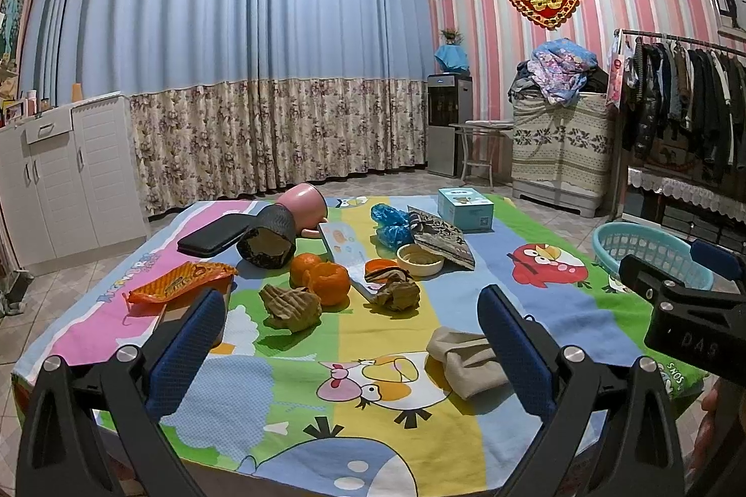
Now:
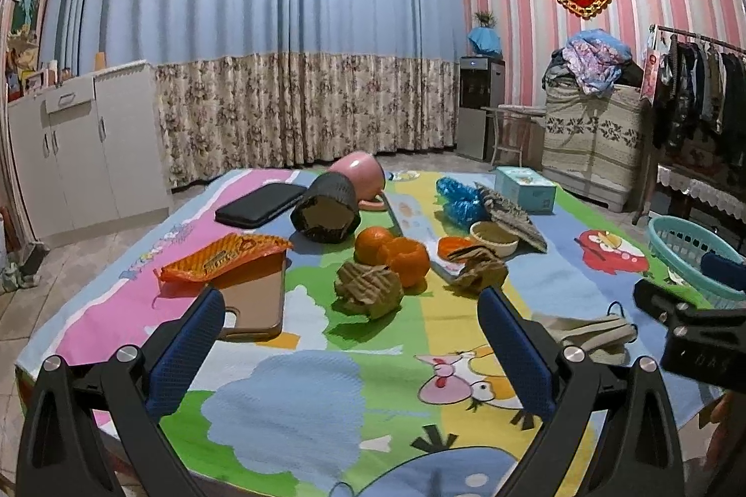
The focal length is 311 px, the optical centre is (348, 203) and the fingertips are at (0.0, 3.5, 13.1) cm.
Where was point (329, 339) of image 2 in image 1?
[257, 348]
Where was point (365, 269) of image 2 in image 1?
[284, 291]
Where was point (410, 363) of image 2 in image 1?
[314, 367]
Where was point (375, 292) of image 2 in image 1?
[291, 309]
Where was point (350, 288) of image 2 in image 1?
[270, 306]
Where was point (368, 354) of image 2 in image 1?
[285, 360]
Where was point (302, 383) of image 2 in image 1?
[228, 380]
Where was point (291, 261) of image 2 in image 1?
[236, 285]
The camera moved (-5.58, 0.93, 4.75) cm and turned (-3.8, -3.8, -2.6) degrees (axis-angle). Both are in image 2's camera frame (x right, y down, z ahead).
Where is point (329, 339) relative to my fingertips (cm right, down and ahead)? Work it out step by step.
Same point in image 1: (257, 348)
Lens distortion: too large to triangulate
Depth ≈ 21.4 cm
Right of the camera ≈ -1.4 cm
Down from the camera ≈ 10.1 cm
Offset = (right, down, depth) - fingertips = (-1.4, 10.1, 21.4) - (0.0, 3.5, 13.1) = (-1.4, 6.6, 8.3) cm
Is that point where the fingertips would close? no
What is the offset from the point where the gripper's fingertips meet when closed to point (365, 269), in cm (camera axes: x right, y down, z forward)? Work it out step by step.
Same point in image 1: (284, 291)
Lens distortion: too large to triangulate
Depth ≈ 22.8 cm
Right of the camera ≈ 1.3 cm
Down from the camera ≈ 5.0 cm
Offset = (right, down, depth) - fingertips = (1.3, 5.0, 22.8) - (0.0, 3.5, 13.1) = (1.3, 1.5, 9.7) cm
Is that point where the fingertips would close? no
